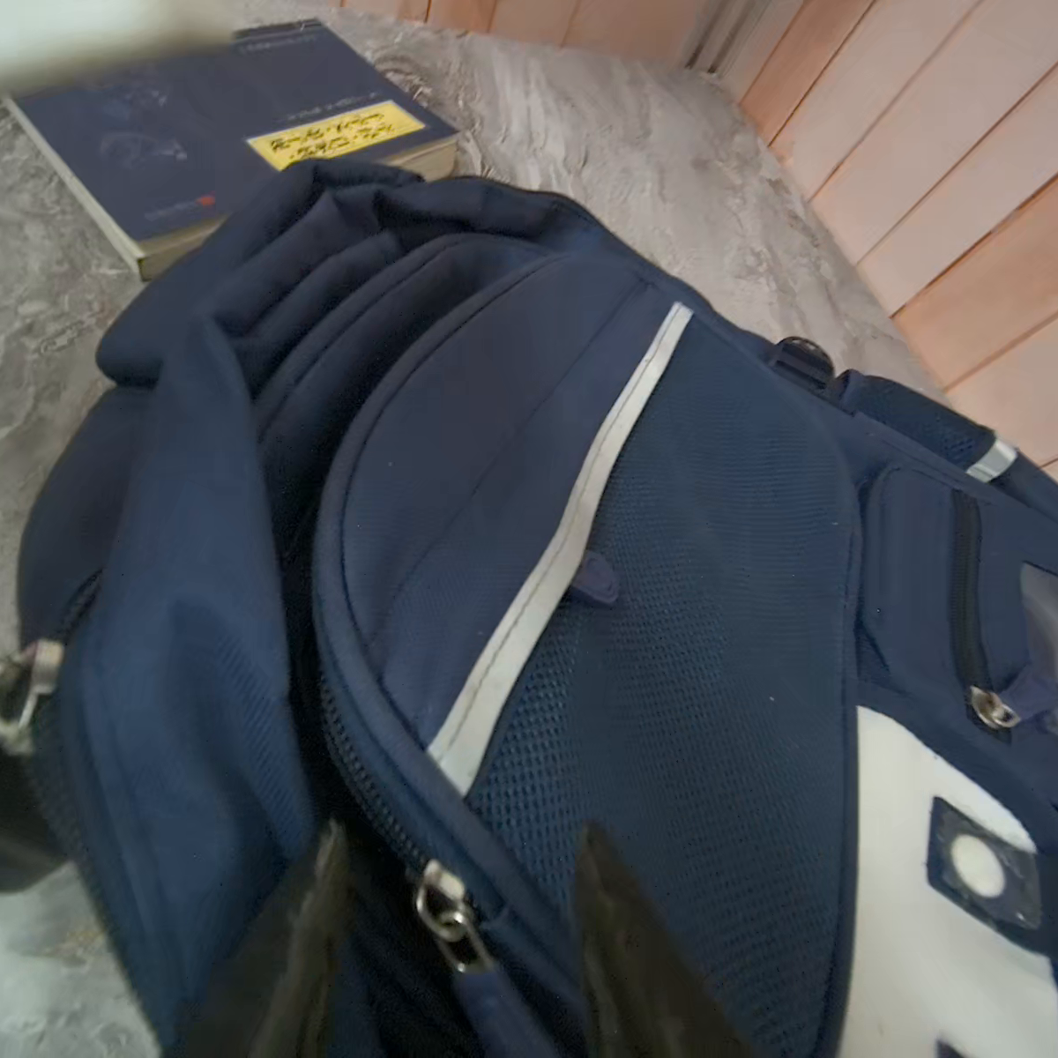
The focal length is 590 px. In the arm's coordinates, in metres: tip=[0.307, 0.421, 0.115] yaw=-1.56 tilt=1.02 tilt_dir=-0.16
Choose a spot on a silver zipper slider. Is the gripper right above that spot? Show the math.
Silver zipper slider: at (447, 887)
Where the gripper would land: (450, 855)
Error right in the picture ≈ 0.000 m
Error up in the picture ≈ -0.004 m
Picture right, in the arm's axes = (cos(yaw), sin(yaw)) = (cos(-1.56), sin(-1.56)) = (0.011, -1.000)
Picture up, in the arm's axes = (-sin(yaw), cos(yaw)) = (1.000, 0.011)
Move = error right * picture right + error up * picture up = 0.000 * (0.011, -1.000) + (-0.004) * (1.000, 0.011) = (-0.004, 0.000) m
Goal = tip + move = (0.307, 0.421) + (-0.004, 0.000) = (0.303, 0.421) m
Length of the move = sqrt((-0.004)^2 + 0.000^2) = 0.004 m
Lined up (within 0.02 m)? 0.004 < 0.02, so yes
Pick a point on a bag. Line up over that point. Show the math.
Bag: at (488, 560)
Where the gripper would land: (450, 855)
Error right in the picture ≈ 0.010 m
Error up in the picture ≈ 0.053 m
Picture right, in the arm's axes = (cos(yaw), sin(yaw)) = (cos(-1.56), sin(-1.56)) = (0.011, -1.000)
Picture up, in the arm's axes = (-sin(yaw), cos(yaw)) = (1.000, 0.011)
Move = error right * picture right + error up * picture up = 0.010 * (0.011, -1.000) + 0.053 * (1.000, 0.011) = (0.053, -0.009) m
Goal = tip + move = (0.307, 0.421) + (0.053, -0.009) = (0.360, 0.412) m
Length of the move = sqrt(0.053^2 + (-0.009)^2) = 0.054 m
Already lined up (within 0.02 m)? 0.054 >= 0.02, so no
